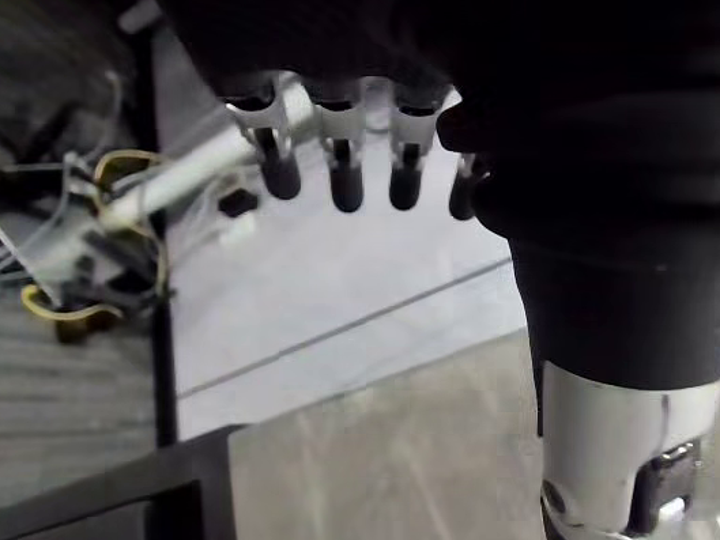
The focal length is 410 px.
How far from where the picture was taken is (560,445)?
0.06 metres

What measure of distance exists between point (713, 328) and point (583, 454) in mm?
26

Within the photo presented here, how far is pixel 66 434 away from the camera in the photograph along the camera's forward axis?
66.6cm

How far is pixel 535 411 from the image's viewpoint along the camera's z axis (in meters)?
0.10

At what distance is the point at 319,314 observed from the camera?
2.298ft

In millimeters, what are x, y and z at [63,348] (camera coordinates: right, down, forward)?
(-516, 139, 722)

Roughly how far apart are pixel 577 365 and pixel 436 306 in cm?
56.2

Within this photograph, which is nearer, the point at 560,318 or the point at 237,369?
the point at 560,318

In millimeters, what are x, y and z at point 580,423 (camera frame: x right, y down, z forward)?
(33, 23, 58)

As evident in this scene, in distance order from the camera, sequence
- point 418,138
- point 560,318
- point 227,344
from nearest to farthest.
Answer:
point 560,318 → point 418,138 → point 227,344

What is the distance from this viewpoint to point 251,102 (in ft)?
0.39

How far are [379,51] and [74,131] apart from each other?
1086 millimetres

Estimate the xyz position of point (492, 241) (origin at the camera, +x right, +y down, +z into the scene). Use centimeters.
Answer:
(19.7, -4.2, 60.2)

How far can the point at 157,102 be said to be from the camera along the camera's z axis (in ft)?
3.67

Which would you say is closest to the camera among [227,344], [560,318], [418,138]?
[560,318]

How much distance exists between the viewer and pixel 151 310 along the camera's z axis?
85.7 cm

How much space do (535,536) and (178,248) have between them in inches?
36.80

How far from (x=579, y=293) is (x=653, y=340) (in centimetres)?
1.0

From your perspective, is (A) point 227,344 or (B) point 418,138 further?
(A) point 227,344

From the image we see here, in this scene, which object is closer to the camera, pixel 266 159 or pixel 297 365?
pixel 266 159

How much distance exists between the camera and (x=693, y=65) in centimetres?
3.8

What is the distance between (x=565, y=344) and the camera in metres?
0.06

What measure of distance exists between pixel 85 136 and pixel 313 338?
0.71 metres
